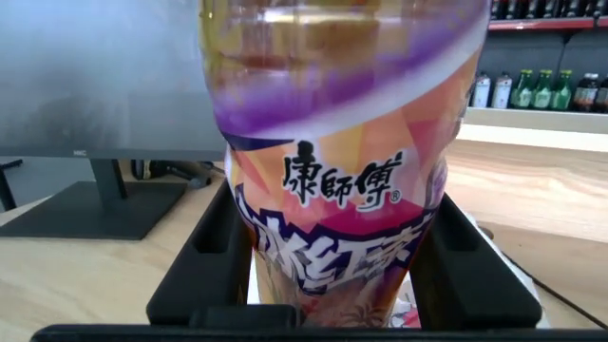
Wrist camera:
Input: The spot at (x=575, y=162) from the spot at (x=115, y=58), distance, in centimetres?
Output: 70.1
Input: If I drew a straight line from the spot at (x=146, y=73) to the spot at (x=127, y=118), how long would it be, in centimetres?
Output: 7.7
Input: Depth ordering question: the spot at (x=55, y=313) in front of the spot at (x=23, y=134) relative to the camera? (Y/N)
Output: Y.
Input: The spot at (x=112, y=173) farther than the spot at (x=575, y=162) by, in centimetres?
Output: 11.5
Input: Please compute the straight-line distance between the spot at (x=55, y=313) and the spot at (x=112, y=173). Report lengths in centimetres.
Output: 26.4
Input: What's the depth to the spot at (x=127, y=118), in centimetres?
Output: 49.2
Input: Range to the spot at (x=146, y=73), in centimetres?
Output: 47.9
Input: Please verify whether the lens is less than 97cm from the spot at (x=115, y=58). (Y/N)
Output: Y.
